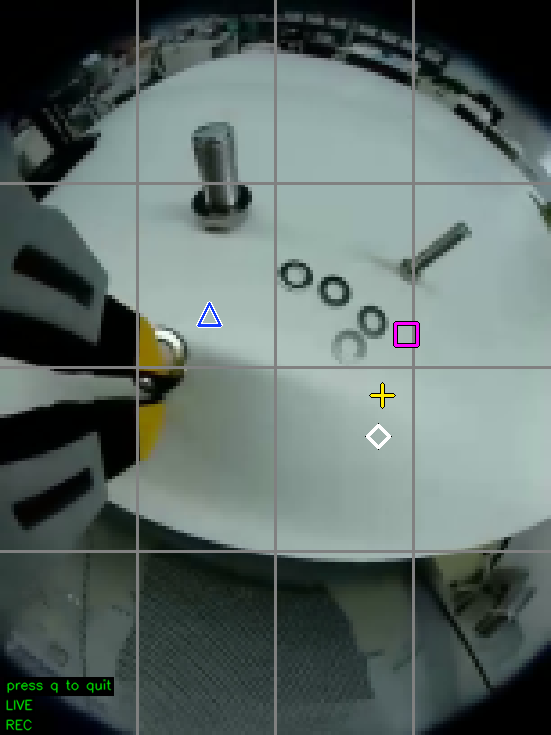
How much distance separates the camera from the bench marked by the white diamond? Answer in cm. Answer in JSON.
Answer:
{"estimate_cm": 13.0}
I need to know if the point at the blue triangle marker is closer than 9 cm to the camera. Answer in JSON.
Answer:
{"estimate": false}
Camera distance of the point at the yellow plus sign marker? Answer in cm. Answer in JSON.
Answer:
{"estimate_cm": 13.1}
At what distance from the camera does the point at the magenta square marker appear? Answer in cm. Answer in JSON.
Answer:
{"estimate_cm": 13.3}
